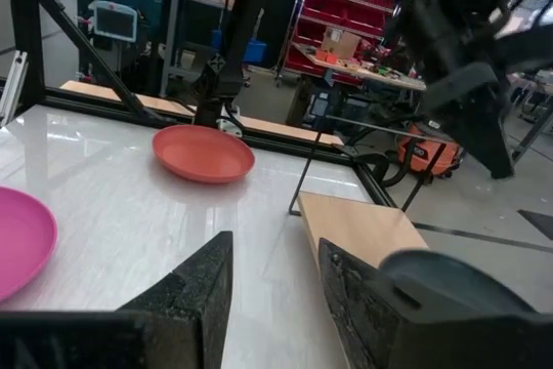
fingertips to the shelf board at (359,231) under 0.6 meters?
yes

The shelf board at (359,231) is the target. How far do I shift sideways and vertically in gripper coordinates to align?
right by 0.169 meters, then down by 0.179 meters

